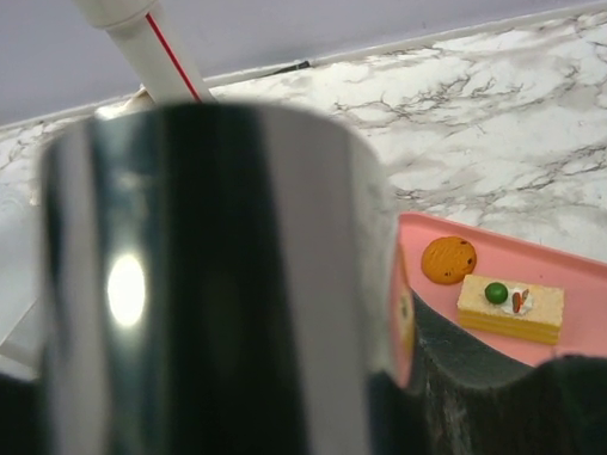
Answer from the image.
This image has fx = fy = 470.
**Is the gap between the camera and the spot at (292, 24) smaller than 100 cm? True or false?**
true

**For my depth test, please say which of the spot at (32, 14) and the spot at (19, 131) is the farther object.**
the spot at (19, 131)

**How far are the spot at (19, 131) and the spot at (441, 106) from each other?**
63.0 cm

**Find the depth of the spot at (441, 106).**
47.3 cm

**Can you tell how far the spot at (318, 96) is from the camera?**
55.0 cm

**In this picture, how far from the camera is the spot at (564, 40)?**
47.2 cm

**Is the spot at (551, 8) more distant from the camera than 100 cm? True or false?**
false

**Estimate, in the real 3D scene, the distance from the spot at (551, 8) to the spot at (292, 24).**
30.5 cm

